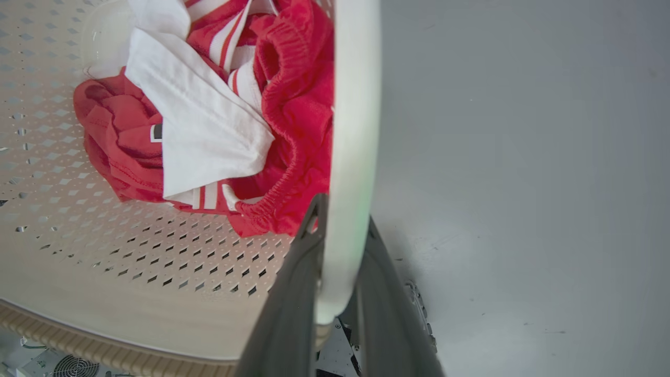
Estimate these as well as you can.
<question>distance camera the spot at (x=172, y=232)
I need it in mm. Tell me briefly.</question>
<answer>I'd say 199 mm.</answer>
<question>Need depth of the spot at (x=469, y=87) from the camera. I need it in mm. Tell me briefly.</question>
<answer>301 mm.</answer>
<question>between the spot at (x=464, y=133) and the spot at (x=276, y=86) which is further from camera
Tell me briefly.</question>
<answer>The spot at (x=464, y=133).</answer>
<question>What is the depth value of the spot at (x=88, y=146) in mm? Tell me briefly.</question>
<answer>215 mm.</answer>
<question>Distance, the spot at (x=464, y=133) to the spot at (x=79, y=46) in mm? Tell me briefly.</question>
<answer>Best guess: 388 mm.</answer>
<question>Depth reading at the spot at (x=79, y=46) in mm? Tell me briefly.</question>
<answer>223 mm.</answer>
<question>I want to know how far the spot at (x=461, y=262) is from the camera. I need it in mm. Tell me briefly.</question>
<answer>Approximately 288 mm.</answer>
